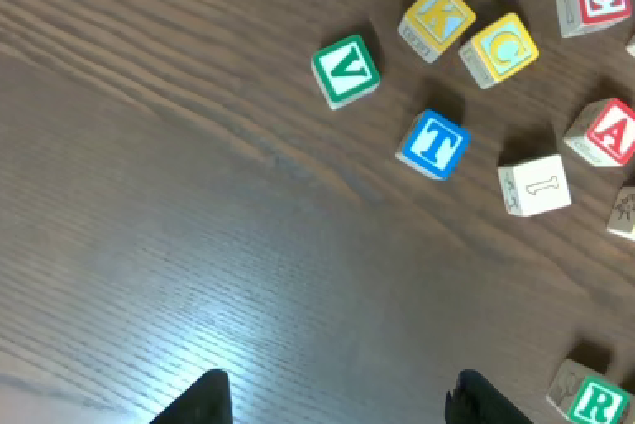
If the green-framed cube at pixel (341, 63) and the yellow block at pixel (440, 17) traded places in a tray, with the green-framed cube at pixel (341, 63) moving to where the yellow block at pixel (440, 17) is, which way in the image would the green-framed cube at pixel (341, 63) move, right or left?
right

Suppose the blue-framed cube at pixel (437, 141) and the green-framed cube at pixel (341, 63) swapped positions. From the camera's view, which side of the green-framed cube at pixel (341, 63) would the blue-framed cube at pixel (437, 141) sit on, right or left?
left

